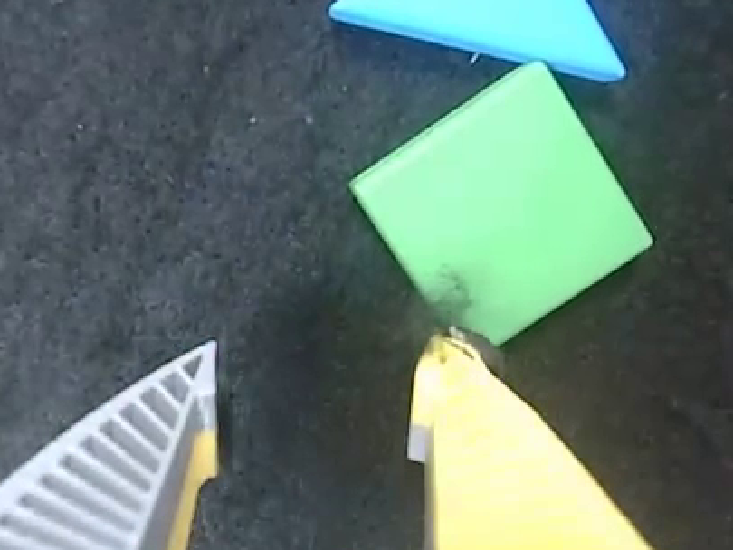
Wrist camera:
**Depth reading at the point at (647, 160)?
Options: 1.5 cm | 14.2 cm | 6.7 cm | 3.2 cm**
14.2 cm

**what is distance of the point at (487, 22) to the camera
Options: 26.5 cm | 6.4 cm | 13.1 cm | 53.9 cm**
13.1 cm

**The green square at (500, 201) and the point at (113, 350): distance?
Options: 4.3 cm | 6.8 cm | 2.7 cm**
6.8 cm

